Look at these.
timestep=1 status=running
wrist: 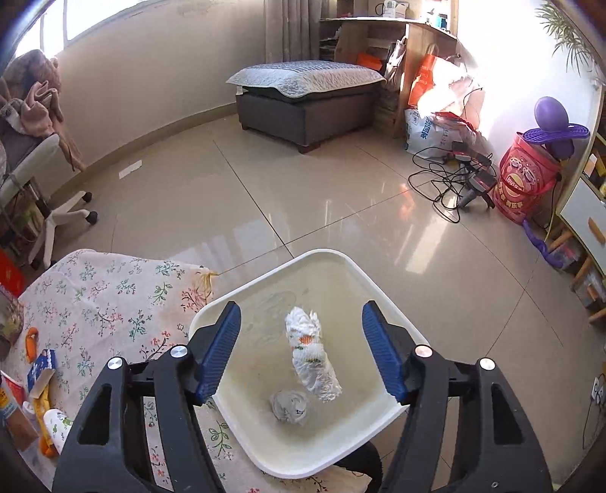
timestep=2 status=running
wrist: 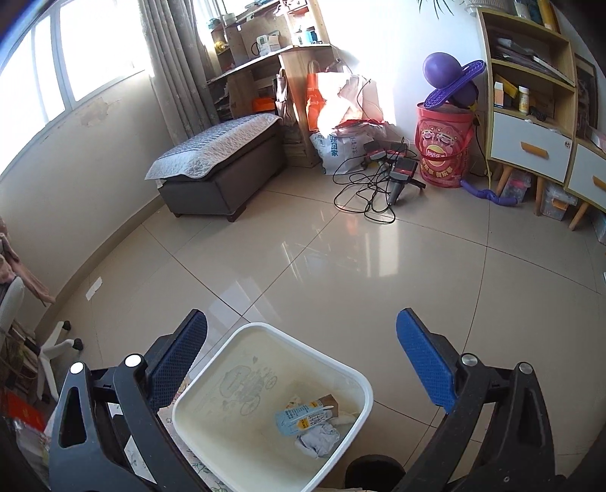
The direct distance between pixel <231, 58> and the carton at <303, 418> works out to 217 cm.
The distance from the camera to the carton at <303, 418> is 34 cm.
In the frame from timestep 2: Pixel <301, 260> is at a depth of 77 cm.
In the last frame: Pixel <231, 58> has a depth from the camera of 135 cm.
